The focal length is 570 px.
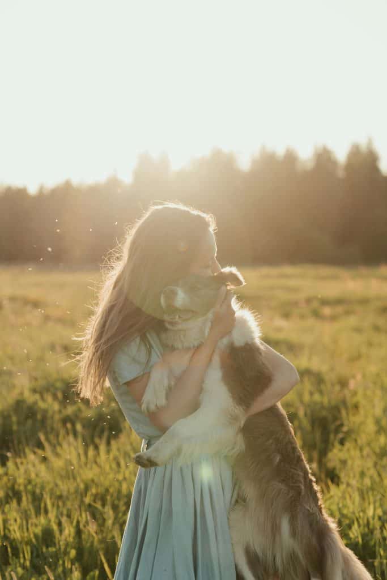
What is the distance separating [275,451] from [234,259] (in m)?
46.3

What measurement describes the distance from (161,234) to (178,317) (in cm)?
50

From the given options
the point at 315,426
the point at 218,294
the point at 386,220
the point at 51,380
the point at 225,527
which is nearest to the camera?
the point at 225,527

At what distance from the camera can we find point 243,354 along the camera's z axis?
10.3 ft

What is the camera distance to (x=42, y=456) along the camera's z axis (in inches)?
218

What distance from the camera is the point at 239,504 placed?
9.11ft

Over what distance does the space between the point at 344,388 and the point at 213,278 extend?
5.61 metres

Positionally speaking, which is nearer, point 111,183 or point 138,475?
point 138,475

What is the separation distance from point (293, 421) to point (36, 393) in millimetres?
3387

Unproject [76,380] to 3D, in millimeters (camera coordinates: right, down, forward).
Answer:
(-1695, 1320, 8227)

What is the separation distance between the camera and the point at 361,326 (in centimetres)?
1399

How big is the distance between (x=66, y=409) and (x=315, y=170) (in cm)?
5627

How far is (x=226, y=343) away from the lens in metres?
3.18

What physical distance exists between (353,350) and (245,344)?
803 cm

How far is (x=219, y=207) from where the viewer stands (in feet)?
187

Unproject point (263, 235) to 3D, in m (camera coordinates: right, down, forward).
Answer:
(6.72, -5.23, 54.16)

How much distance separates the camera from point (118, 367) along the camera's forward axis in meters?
2.81

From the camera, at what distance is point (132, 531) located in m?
2.77

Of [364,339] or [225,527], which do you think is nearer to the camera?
[225,527]

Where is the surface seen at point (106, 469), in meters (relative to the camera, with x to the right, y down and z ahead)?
(-0.75, 1.54, 4.86)

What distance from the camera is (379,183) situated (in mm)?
58531

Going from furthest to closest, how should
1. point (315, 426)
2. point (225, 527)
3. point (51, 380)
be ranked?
point (51, 380), point (315, 426), point (225, 527)

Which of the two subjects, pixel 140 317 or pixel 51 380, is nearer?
pixel 140 317
